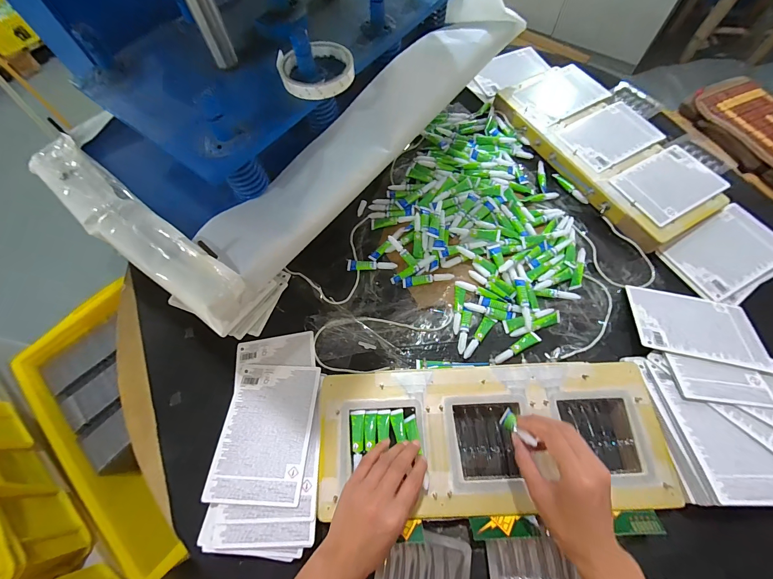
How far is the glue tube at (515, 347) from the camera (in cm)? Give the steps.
Opposite edges: (491, 361), (538, 335)
Actual size ≈ 7.9 cm
Size in the image = √((538 - 491)² + (361 - 335)²) = 54 px
Focal length ≈ 330 px
Distance = focal length · actual size / size in the image = 330 · 7.9 / 54 = 48.3 cm
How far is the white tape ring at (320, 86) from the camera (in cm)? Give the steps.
Opposite edges: (277, 71), (354, 71)
Actual size ≈ 9.4 cm
Size in the image = 354 - 277 = 77 px
Distance = focal length · actual size / size in the image = 330 · 9.4 / 77 = 40.3 cm
